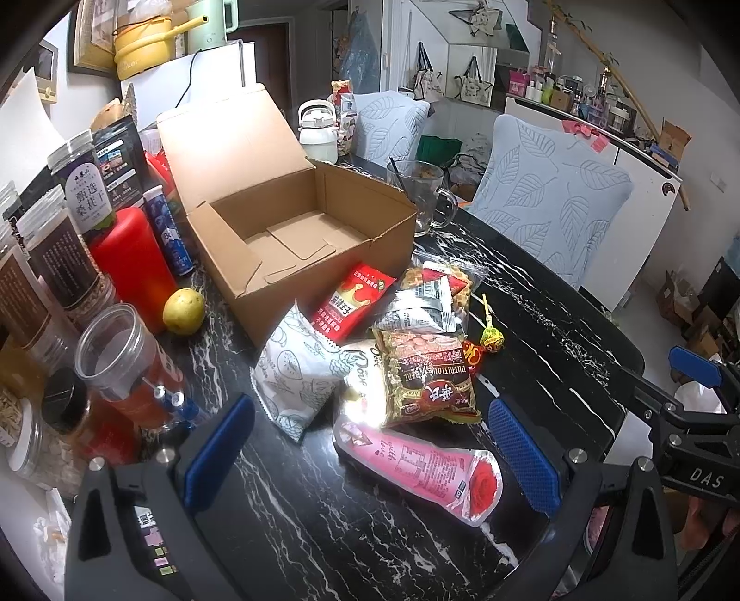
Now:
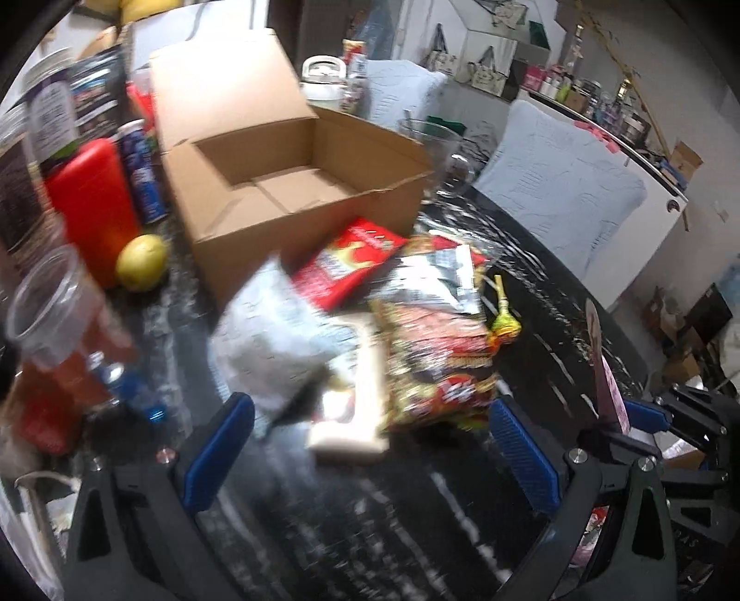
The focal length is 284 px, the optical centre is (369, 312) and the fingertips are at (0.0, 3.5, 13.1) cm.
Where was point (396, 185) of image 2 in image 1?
[386, 232]
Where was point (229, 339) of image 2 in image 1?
[266, 369]
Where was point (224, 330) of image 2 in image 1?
[261, 362]
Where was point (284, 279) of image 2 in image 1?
[304, 320]
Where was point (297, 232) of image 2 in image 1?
[310, 282]
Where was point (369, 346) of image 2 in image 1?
[374, 365]
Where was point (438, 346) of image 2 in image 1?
[423, 360]
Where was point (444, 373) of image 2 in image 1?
[427, 380]
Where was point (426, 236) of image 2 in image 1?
[418, 269]
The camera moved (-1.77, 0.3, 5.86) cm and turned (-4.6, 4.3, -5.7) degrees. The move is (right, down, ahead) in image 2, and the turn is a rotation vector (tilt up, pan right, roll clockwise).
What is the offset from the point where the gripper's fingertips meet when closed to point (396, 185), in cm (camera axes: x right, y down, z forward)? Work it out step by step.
Match in image 1: (386, 232)
Lens distortion: too large to triangulate
Depth ≈ 23.3 cm
Right of the camera ≈ 2.4 cm
Down from the camera ≈ -11.3 cm
Offset = (right, down, depth) - fingertips = (2.4, -11.3, 23.3) - (0.0, 3.5, 13.1) = (2.4, -14.8, 10.2) cm
Between the fingers? no
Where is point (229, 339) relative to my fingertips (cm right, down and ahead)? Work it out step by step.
Match in image 1: (266, 369)
Lens distortion: too large to triangulate
Depth ≈ 15.8 cm
Right of the camera ≈ -8.5 cm
Down from the camera ≈ 1.6 cm
Offset = (right, down, depth) - fingertips = (-8.5, 1.6, 15.8) - (0.0, 3.5, 13.1) = (-8.5, -1.9, 2.7) cm
Between the fingers? no
